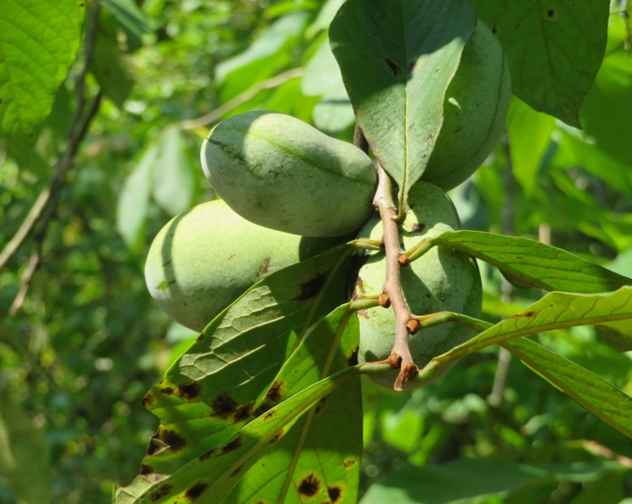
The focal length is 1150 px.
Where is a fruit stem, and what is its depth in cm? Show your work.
Pixel: (395, 281)
Opposite edges: (378, 164), (401, 388)
Span in pixels = √((401 − 378)² + (388 − 164)²) = 225 px
Physical span ≈ 9.4 cm
Distance from the camera = focal length × physical span / span in pixels = 1150 × 9.4 / 225 = 48.0 cm
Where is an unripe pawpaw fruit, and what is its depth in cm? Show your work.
Pixel: (419, 286)
Opposite edges: (391, 388), (440, 189)
Span in pixels = √((440 − 391)² + (388 − 189)²) = 205 px
Physical span ≈ 8.9 cm
Distance from the camera = focal length × physical span / span in pixels = 1150 × 8.9 / 205 = 49.9 cm
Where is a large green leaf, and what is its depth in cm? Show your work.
Pixel: (238, 362)
Opposite edges: (141, 477), (342, 245)
Span in pixels = √((342 − 141)² + (477 − 245)²) = 307 px
Physical span ≈ 13.9 cm
Distance from the camera = focal length × physical span / span in pixels = 1150 × 13.9 / 307 = 52.1 cm
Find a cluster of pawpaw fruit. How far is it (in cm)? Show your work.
Pixel: (326, 210)
Opposite edges: (145, 271), (492, 148)
Span in pixels = √((492 − 145)² + (271 − 148)²) = 368 px
Physical span ≈ 16.7 cm
Distance from the camera = focal length × physical span / span in pixels = 1150 × 16.7 / 368 = 52.2 cm
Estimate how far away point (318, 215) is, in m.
0.510
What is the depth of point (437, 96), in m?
0.516
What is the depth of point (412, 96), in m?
0.535
